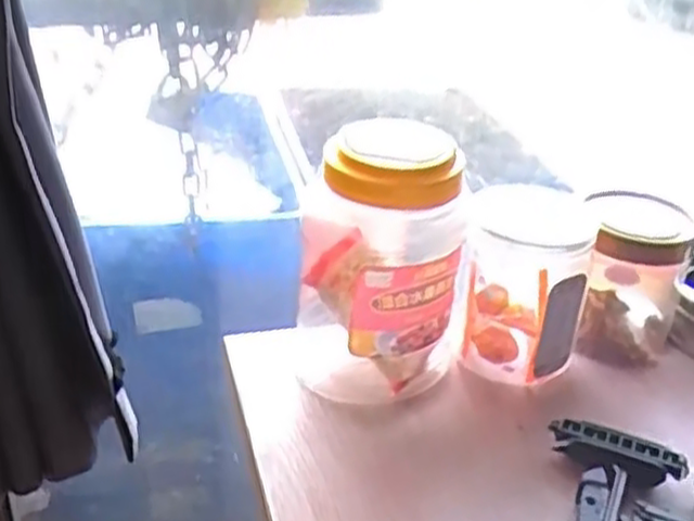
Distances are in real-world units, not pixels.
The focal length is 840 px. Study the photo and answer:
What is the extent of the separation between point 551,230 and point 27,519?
96.7cm

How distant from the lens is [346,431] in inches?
20.58

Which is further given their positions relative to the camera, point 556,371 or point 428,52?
point 428,52

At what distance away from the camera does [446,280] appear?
20.47 inches

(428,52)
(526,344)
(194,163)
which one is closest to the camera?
(526,344)

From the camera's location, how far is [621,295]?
63.7cm

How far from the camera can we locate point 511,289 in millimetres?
578

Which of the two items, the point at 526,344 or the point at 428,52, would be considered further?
the point at 428,52

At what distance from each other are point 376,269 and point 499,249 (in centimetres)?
10.1

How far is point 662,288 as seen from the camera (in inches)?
24.98

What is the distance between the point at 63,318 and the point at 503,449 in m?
0.329

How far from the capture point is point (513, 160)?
29.57 inches

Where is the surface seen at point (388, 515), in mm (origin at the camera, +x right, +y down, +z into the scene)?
(24, 144, 475)

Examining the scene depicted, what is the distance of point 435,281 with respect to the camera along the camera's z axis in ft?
1.673

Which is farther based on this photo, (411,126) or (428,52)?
(428,52)

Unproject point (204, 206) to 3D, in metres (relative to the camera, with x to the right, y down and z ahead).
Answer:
(-0.174, -0.066, 1.042)

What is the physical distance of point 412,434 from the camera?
1.738 feet

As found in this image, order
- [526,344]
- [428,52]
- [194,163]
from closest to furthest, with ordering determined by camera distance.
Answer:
[526,344] < [194,163] < [428,52]

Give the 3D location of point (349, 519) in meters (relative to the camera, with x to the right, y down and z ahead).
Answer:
(0.002, 0.143, 0.466)

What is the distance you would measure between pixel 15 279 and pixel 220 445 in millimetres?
334

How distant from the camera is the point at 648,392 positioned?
0.571 meters

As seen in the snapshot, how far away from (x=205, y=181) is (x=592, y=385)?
0.545 metres

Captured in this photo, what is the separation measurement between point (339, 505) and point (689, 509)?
0.202 m
